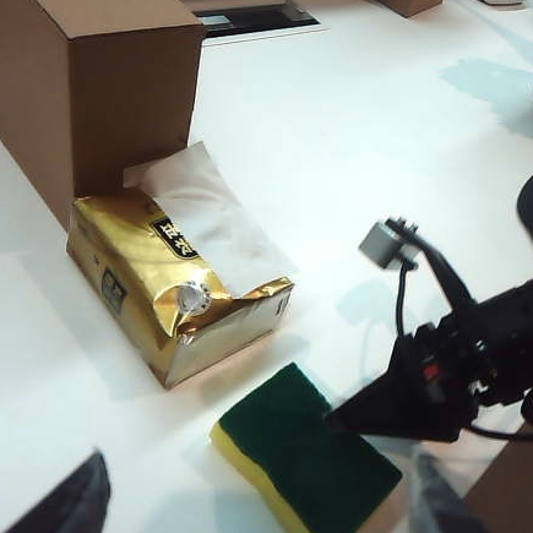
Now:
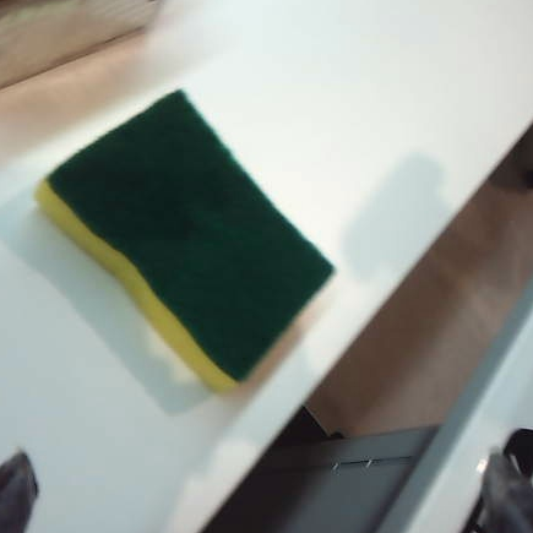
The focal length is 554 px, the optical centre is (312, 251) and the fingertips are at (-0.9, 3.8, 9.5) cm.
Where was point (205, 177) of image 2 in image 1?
[308, 414]
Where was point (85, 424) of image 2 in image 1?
out of view
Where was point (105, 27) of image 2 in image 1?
[251, 333]
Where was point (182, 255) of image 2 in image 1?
[295, 465]
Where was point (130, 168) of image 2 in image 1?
[263, 411]
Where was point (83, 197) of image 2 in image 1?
[238, 431]
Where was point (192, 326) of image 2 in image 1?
[302, 512]
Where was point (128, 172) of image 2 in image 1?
[262, 413]
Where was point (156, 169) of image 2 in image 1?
[278, 411]
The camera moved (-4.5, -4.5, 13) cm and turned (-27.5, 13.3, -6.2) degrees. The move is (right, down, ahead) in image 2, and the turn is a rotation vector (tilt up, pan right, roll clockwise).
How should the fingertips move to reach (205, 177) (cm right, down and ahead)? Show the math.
In image 1: (308, 414)
Lens distortion: small
With the camera's turn undone = (308, 414) rotated by (27.5, -13.3, 6.2) degrees = (173, 134)
Shift in y = 134 - 177 = -43 px
Pixels from centre = 134 - 251 = -117 px
Depth = (focal length · move down - pixels from centre · move ahead) / shift = (554 · (-4.5) - (-117) · 13) / (-43) = (-2493 - (-1521)) / (-43) = -972 / (-43) = 22.6 cm
Right of the camera = (x - centre x) · depth / focal length = (205 - 312) · 22.6 / 554 = -4.4 cm
Down from the camera = (y - centre y) · depth / focal length = (177 - 251) · 22.6 / 554 = -3.0 cm
Offset = (right, down, depth) - fingertips = (-4.4, -3.0, 22.6) - (-0.9, 3.8, 9.5) = (-3.5, -6.8, 13.1) cm
Would closing now pinch that exact spot? no
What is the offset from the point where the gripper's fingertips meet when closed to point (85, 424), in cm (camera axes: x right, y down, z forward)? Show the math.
In image 1: out of view, so can't triangulate
Depth by eye ≈ 20.3 cm
Right of the camera = (x - centre x) · depth / focal length = (85 - 312) · 20.3 / 554 = -8.3 cm
Down from the camera = (y - centre y) · depth / focal length = (424 - 251) · 20.3 / 554 = 6.3 cm
Offset = (right, down, depth) - fingertips = (-8.3, 6.3, 20.3) - (-0.9, 3.8, 9.5) = (-7.4, 2.5, 10.8) cm
Would closing now pinch that exact spot? no
